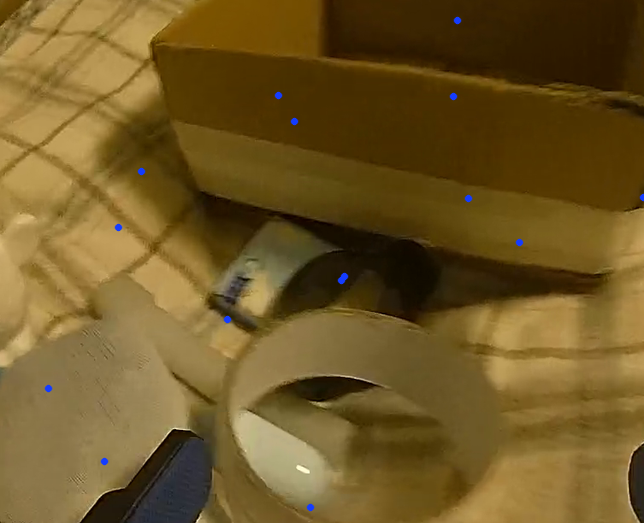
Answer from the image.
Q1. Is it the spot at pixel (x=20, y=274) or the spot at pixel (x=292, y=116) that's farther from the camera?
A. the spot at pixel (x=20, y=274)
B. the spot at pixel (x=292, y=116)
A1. B. the spot at pixel (x=292, y=116)

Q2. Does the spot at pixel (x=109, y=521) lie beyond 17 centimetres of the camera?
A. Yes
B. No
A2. B. No

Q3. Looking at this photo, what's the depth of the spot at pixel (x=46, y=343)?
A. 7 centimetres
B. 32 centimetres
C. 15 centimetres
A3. C. 15 centimetres

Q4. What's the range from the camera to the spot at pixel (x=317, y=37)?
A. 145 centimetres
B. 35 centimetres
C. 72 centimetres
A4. B. 35 centimetres

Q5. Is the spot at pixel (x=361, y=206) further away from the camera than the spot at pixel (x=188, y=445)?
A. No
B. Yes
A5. B. Yes

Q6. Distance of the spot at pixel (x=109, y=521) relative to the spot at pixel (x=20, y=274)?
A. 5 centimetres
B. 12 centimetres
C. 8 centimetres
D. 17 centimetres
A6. B. 12 centimetres

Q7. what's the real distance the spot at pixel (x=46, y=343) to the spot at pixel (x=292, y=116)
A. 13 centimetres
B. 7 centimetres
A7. A. 13 centimetres

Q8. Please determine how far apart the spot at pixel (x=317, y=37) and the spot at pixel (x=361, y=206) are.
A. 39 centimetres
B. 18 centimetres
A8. B. 18 centimetres

